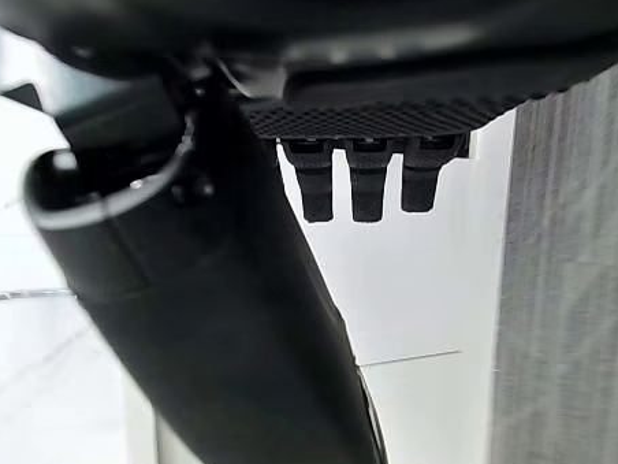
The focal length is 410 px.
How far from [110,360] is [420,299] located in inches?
32.49

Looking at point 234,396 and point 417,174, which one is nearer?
point 234,396

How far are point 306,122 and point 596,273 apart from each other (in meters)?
0.759

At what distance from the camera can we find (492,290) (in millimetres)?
854

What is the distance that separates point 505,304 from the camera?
842 mm

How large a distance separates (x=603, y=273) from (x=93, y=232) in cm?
79.4

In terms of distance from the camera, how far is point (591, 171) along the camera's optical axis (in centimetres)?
67.0

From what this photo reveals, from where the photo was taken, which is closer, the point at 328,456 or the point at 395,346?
the point at 328,456

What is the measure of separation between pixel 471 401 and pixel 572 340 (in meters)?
0.267

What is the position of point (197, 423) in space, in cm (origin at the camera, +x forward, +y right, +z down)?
(6.2, -1.7, 2.9)

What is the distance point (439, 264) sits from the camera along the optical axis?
800mm

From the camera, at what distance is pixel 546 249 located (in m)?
0.749

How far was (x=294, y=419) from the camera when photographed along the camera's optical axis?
0.063 meters

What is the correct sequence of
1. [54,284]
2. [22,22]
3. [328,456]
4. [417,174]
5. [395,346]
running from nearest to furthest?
1. [22,22]
2. [328,456]
3. [417,174]
4. [395,346]
5. [54,284]

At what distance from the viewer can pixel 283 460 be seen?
67 mm

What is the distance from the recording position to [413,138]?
0.402 ft

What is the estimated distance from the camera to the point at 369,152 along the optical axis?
0.445 ft

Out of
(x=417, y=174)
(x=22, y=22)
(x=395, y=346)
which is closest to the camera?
(x=22, y=22)

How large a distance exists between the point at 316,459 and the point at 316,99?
5.8 cm

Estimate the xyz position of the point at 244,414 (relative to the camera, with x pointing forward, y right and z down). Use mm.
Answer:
(61, -10, 27)

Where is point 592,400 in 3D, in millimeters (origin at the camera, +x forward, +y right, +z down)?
(658, 492, 292)

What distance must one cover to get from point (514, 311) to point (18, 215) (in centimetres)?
112.9

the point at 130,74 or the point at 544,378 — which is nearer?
the point at 130,74
